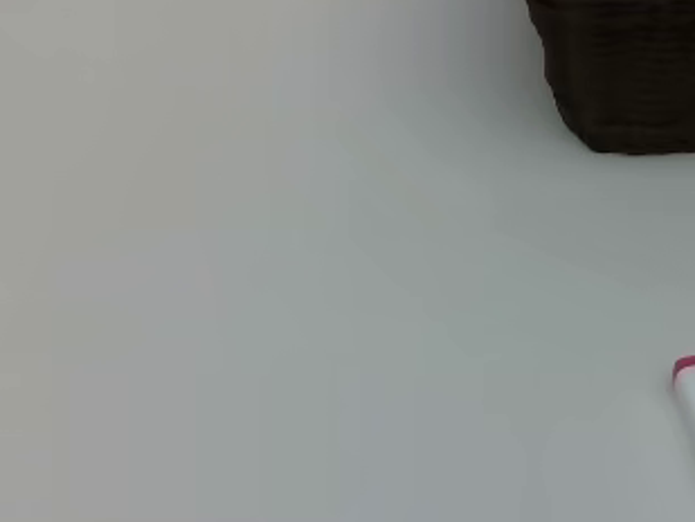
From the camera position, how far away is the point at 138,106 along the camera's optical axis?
59.1 cm

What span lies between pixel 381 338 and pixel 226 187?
10.4cm

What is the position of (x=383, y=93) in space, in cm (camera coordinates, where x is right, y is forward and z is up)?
(1.5, 58.8, 7.1)

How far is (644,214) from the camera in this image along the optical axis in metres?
0.523

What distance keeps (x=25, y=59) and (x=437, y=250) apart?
217 millimetres

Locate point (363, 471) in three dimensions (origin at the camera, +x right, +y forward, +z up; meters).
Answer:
(0.005, 0.447, -0.069)

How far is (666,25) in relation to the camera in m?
0.485

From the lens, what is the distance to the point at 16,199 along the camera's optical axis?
554 mm

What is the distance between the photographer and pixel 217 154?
56.6 cm

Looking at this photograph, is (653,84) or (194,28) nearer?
(653,84)

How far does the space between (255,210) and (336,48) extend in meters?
0.108

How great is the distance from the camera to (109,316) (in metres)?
0.506

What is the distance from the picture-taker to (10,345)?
0.499 metres

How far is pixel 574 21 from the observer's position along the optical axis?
1.594 ft

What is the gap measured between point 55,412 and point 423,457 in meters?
0.127

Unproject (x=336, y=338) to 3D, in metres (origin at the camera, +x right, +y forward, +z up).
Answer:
(-0.004, 0.490, -0.028)

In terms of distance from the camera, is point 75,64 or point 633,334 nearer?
point 633,334

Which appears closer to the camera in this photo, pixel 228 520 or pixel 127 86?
pixel 228 520

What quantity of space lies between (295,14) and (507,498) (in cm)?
28.3

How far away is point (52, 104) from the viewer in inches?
23.45

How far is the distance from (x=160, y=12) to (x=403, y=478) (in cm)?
28.6
